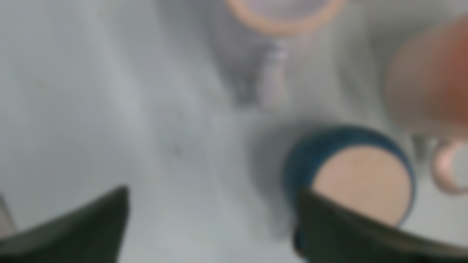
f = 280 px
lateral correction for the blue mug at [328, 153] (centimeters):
right: 7
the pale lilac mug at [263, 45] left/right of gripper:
right
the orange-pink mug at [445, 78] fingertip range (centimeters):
15
